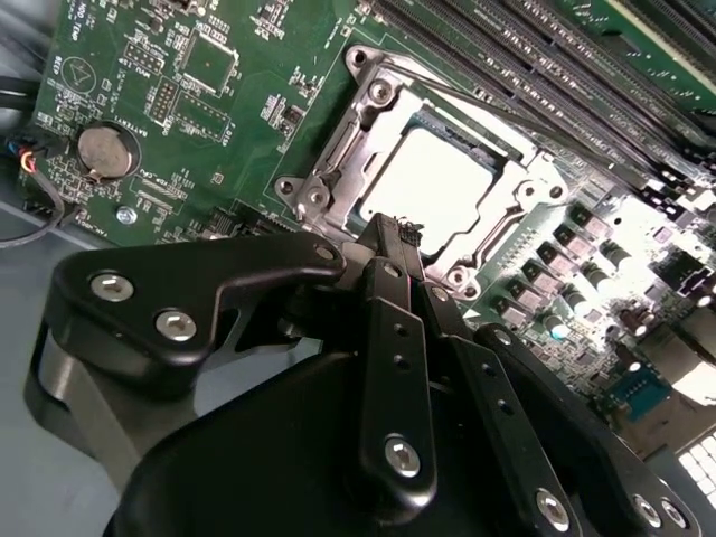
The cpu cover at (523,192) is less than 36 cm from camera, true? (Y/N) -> Y
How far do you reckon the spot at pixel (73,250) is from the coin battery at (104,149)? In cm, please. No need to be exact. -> 5 cm
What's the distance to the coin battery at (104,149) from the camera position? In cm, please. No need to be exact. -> 17 cm
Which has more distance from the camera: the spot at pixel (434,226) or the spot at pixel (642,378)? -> The spot at pixel (642,378)
